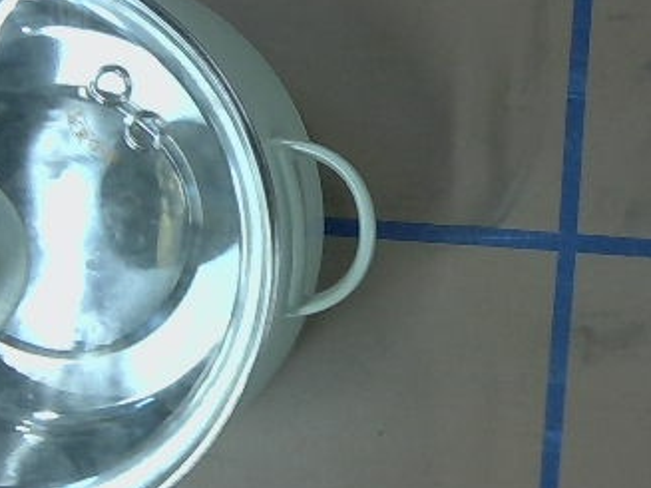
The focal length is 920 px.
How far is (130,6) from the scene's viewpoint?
0.363 meters

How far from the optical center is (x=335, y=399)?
50.8 cm

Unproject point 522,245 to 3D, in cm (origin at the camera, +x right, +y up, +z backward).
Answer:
(10.5, -0.1, -48.5)

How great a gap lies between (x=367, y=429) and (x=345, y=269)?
0.087 m

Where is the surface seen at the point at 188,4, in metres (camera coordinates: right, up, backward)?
(-0.060, 0.105, -0.404)

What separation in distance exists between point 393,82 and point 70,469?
0.239 m

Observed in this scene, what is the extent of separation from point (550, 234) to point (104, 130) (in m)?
0.232

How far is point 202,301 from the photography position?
403mm

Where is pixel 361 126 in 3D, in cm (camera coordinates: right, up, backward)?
(1.9, 6.2, -48.6)

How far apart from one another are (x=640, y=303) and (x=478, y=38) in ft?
0.541

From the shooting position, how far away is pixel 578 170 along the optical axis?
18.73 inches

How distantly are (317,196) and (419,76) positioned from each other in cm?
9.4

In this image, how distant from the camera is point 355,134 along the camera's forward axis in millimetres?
487

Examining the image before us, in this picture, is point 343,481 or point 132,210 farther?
point 343,481

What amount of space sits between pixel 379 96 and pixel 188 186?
0.424ft

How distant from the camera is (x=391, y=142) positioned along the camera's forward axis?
48.6cm

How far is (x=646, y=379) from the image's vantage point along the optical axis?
486 mm

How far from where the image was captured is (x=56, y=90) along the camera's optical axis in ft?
1.321

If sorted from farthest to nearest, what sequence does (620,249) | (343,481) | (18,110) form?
(343,481) → (620,249) → (18,110)

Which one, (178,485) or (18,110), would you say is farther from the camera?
(178,485)

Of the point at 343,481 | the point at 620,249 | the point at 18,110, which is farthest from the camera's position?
the point at 343,481

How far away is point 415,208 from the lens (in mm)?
489

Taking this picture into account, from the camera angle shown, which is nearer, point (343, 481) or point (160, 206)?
point (160, 206)
